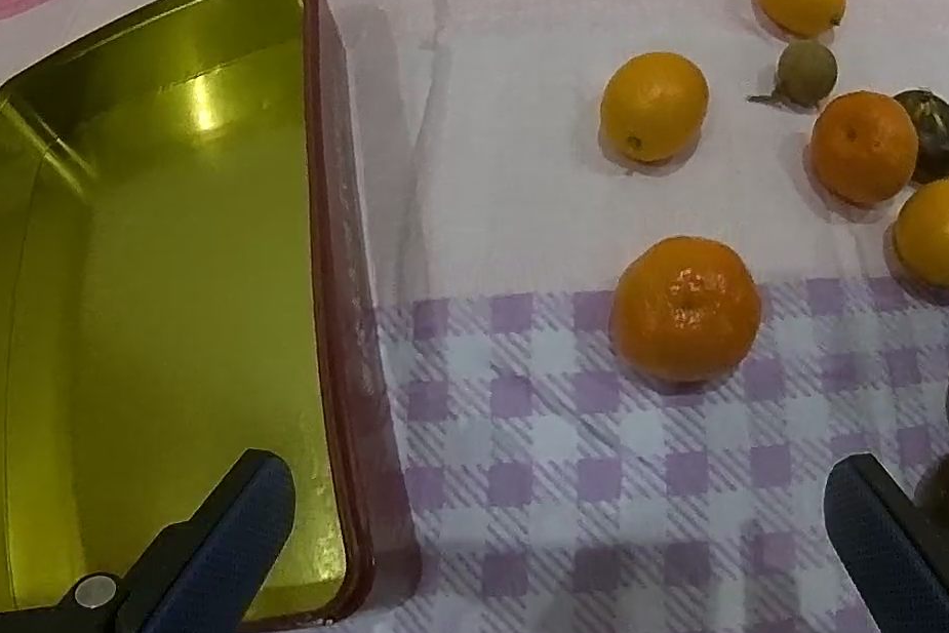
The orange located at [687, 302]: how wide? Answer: 4.2 cm
